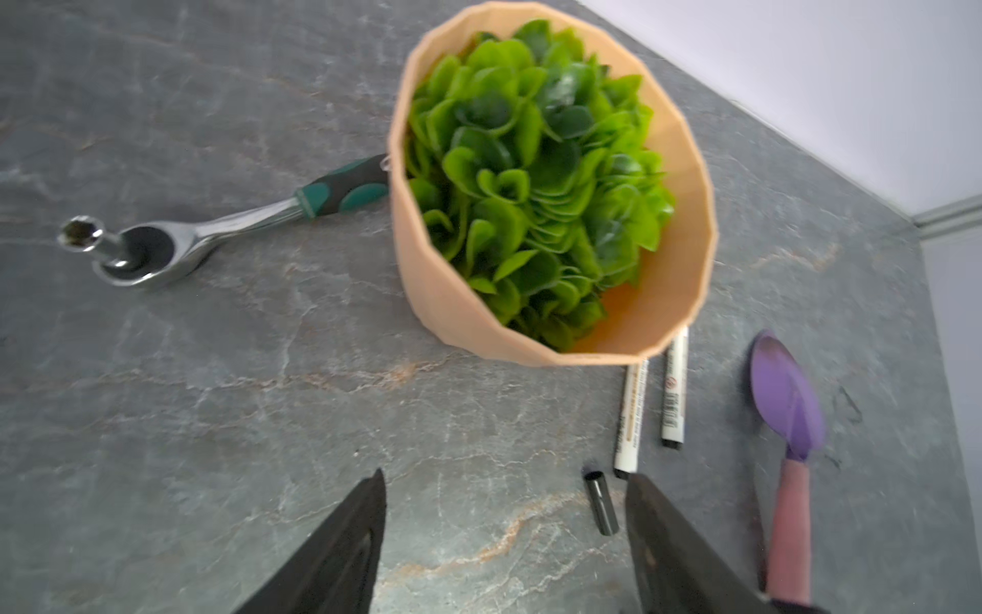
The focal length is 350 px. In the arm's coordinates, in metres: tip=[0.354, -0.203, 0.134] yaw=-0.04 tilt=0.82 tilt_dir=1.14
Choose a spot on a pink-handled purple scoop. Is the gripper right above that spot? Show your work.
Pink-handled purple scoop: pixel (786, 398)
Going straight down, the gripper lands at: (415, 451)
Offset right in the picture ≈ 0.305 m
Offset up in the picture ≈ 0.027 m
Picture right, in the arm's axes = (cos(yaw), sin(yaw)) = (cos(-0.04), sin(-0.04)) = (0.999, -0.040)
Picture up, in the arm's axes = (-sin(yaw), cos(yaw)) = (0.040, 0.999)
Move = offset right × picture right + offset up × picture up = 0.305 × (0.999, -0.040) + 0.027 × (0.040, 0.999) = (0.306, 0.015) m
Goal = tip + move = (0.354, -0.203) + (0.306, 0.015) = (0.660, -0.188) m
Length of the move = √(0.306² + 0.015²) = 0.306 m
Lined up (within 0.02 m)? 0.306 ≥ 0.02, so no
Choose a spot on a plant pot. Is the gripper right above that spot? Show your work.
Plant pot: pixel (451, 297)
Going straight down, the gripper lands at: (415, 451)
Offset right in the picture ≈ -0.011 m (measured in the arm's xy plane; from this camera angle, the point appears right of the landing spot)
Offset up in the picture ≈ 0.055 m
Picture right, in the arm's axes = (cos(yaw), sin(yaw)) = (cos(-0.04), sin(-0.04)) = (0.999, -0.040)
Picture up, in the arm's axes = (-sin(yaw), cos(yaw)) = (0.040, 0.999)
Move = offset right × picture right + offset up × picture up = -0.011 × (0.999, -0.040) + 0.055 × (0.040, 0.999) = (-0.009, 0.055) m
Goal = tip + move = (0.354, -0.203) + (-0.009, 0.055) = (0.345, -0.148) m
Length of the move = √((-0.009)² + 0.055²) = 0.056 m
Lined up (within 0.02 m)? 0.056 ≥ 0.02, so no
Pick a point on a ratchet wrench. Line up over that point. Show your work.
Ratchet wrench: pixel (159, 249)
Going straight down, the gripper lands at: (415, 451)
Offset right in the picture ≈ -0.129 m
Offset up in the picture ≈ 0.091 m
Picture right, in the arm's axes = (cos(yaw), sin(yaw)) = (cos(-0.04), sin(-0.04)) = (0.999, -0.040)
Picture up, in the arm's axes = (-sin(yaw), cos(yaw)) = (0.040, 0.999)
Move = offset right × picture right + offset up × picture up = -0.129 × (0.999, -0.040) + 0.091 × (0.040, 0.999) = (-0.125, 0.096) m
Goal = tip + move = (0.354, -0.203) + (-0.125, 0.096) = (0.229, -0.107) m
Length of the move = √((-0.125)² + 0.096²) = 0.158 m
Lined up before moving (within 0.02 m)? 0.158 ≥ 0.02, so no
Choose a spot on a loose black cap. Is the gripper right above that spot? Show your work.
Loose black cap: pixel (600, 502)
Going straight down, the gripper lands at: (415, 451)
Offset right in the picture ≈ 0.124 m
Offset up in the picture ≈ -0.035 m
Picture right, in the arm's axes = (cos(yaw), sin(yaw)) = (cos(-0.04), sin(-0.04)) = (0.999, -0.040)
Picture up, in the arm's axes = (-sin(yaw), cos(yaw)) = (0.040, 0.999)
Move = offset right × picture right + offset up × picture up = 0.124 × (0.999, -0.040) + (-0.035) × (0.040, 0.999) = (0.122, -0.040) m
Goal = tip + move = (0.354, -0.203) + (0.122, -0.040) = (0.476, -0.243) m
Length of the move = √(0.122² + (-0.040)²) = 0.128 m
Lined up (within 0.02 m)? 0.128 ≥ 0.02, so no
